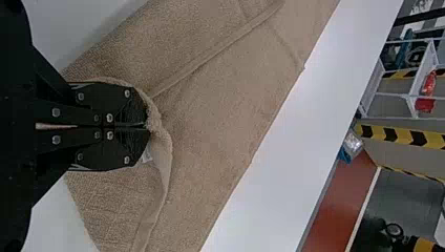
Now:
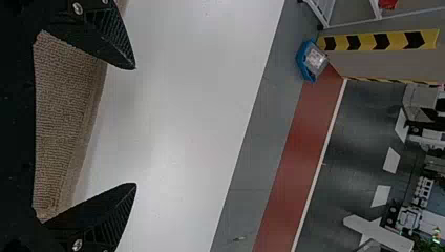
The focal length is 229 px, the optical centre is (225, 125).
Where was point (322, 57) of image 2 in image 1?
[359, 141]
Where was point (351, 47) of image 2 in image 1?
[387, 138]
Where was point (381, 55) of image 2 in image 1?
[417, 150]
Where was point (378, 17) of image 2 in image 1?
[414, 117]
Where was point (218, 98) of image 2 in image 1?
[317, 152]
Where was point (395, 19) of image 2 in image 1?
[431, 121]
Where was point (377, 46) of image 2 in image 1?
[413, 142]
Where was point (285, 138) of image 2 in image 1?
[315, 212]
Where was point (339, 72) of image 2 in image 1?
[373, 160]
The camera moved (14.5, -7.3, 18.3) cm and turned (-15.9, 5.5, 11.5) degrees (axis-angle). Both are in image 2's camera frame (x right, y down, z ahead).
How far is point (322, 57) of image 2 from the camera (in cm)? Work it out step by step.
Same point in image 1: (359, 141)
Lens distortion: small
Corrected for the turn = (359, 141) rotated by (15.9, -5.5, -11.5) degrees = (329, 53)
Parallax in x = 329 − 322 = 7 px, too small to triangulate
Depth ≈ 182.7 cm
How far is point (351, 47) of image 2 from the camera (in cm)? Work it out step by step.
Same point in image 1: (387, 138)
Lens distortion: small
Corrected for the turn = (387, 138) rotated by (15.9, -5.5, -11.5) degrees = (355, 45)
Parallax in x = 355 − 351 = 4 px, too small to triangulate
Depth ≈ 181.9 cm
